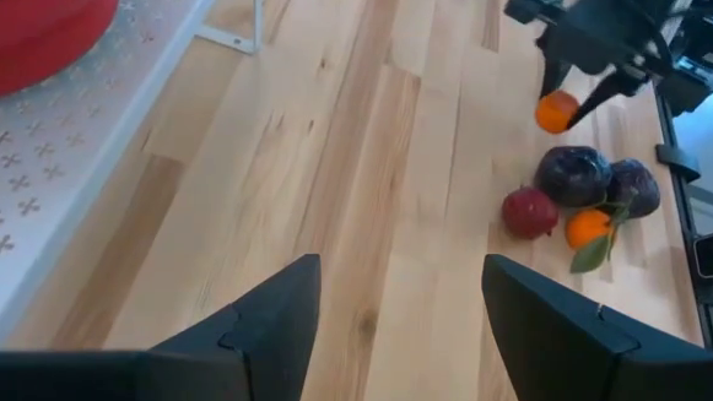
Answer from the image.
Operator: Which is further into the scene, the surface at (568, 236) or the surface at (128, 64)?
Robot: surface at (568, 236)
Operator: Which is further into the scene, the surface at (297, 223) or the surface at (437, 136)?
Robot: surface at (437, 136)
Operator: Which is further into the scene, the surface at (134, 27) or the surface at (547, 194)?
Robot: surface at (547, 194)
